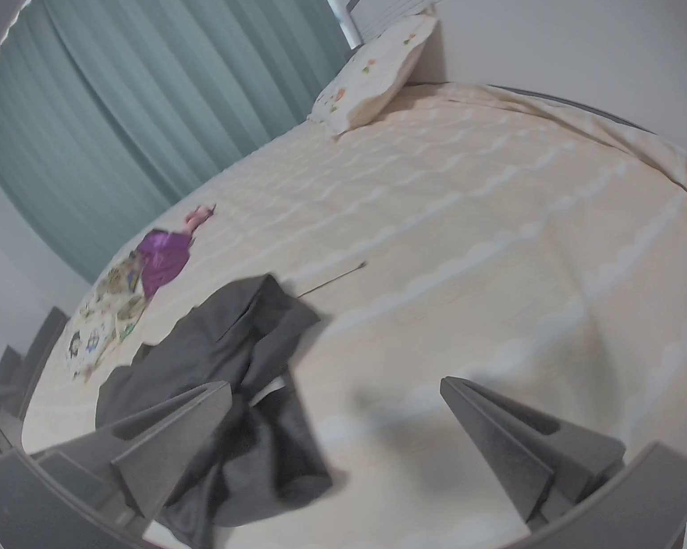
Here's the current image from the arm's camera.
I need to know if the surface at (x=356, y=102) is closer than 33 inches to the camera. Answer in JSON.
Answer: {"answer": true}
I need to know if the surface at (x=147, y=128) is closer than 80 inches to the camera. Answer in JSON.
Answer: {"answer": true}
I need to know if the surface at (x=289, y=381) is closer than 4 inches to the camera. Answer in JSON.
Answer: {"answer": false}
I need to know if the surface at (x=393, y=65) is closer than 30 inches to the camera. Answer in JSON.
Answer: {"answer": true}
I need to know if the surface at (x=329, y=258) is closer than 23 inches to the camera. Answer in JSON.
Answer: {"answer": true}
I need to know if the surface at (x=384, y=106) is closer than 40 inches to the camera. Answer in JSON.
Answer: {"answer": true}
